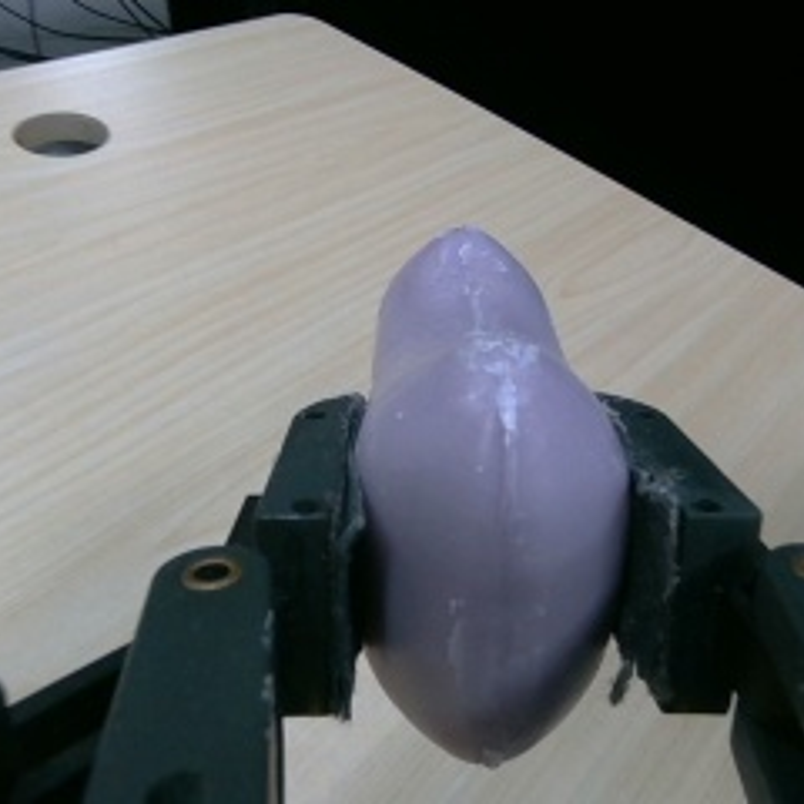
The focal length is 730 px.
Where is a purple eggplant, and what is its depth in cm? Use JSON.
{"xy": [490, 460], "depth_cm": 7.3}
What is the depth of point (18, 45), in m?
1.954
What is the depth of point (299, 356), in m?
0.319
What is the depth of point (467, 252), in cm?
10.9
